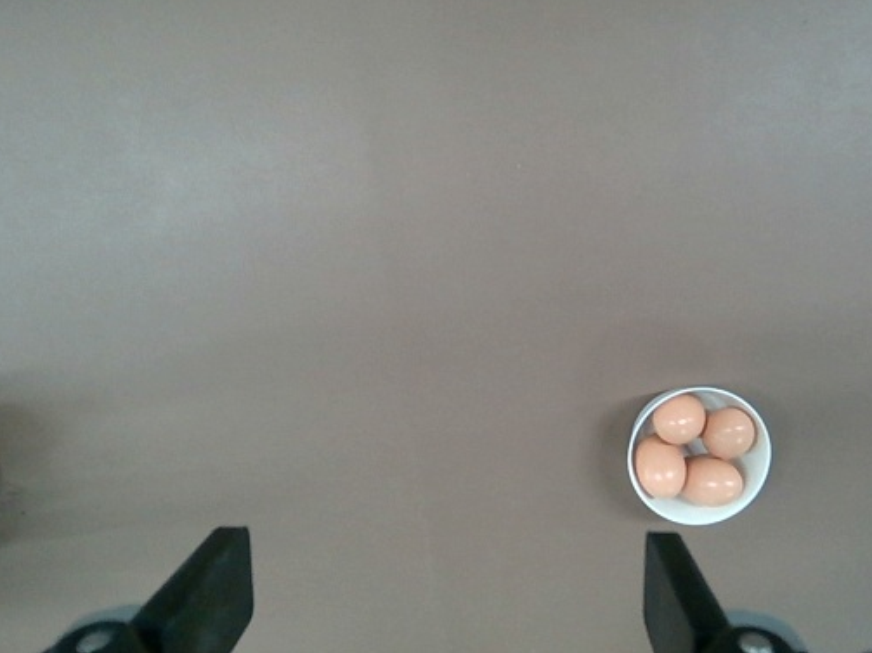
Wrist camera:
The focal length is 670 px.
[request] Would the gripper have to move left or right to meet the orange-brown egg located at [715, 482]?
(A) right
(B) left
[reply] A
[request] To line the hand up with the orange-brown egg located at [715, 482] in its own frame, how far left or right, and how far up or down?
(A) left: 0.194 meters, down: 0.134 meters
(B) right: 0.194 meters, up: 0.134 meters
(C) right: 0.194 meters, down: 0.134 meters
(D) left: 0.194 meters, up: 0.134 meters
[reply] C
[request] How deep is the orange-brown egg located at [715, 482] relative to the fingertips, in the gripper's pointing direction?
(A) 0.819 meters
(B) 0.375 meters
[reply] B
